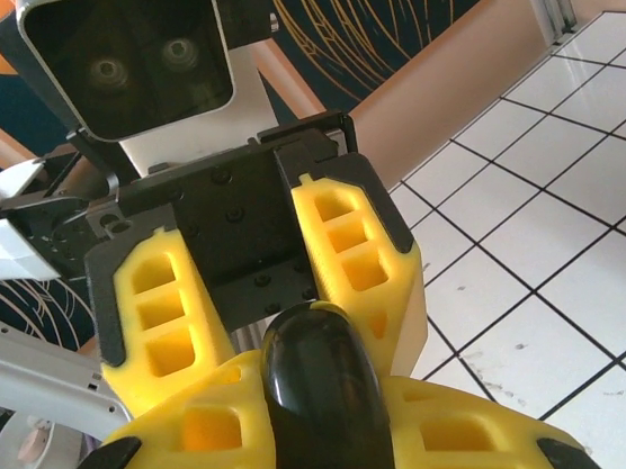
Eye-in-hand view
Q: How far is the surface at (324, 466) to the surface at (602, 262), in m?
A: Around 0.443 meters.
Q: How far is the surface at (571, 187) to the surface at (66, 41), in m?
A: Around 0.519 meters.
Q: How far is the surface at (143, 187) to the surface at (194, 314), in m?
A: Around 0.054 meters.
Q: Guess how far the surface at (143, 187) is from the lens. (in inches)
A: Its depth is about 5.7 inches.
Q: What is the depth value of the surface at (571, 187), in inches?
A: About 19.3 inches.
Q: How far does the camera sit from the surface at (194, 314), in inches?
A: Its depth is about 4.4 inches.
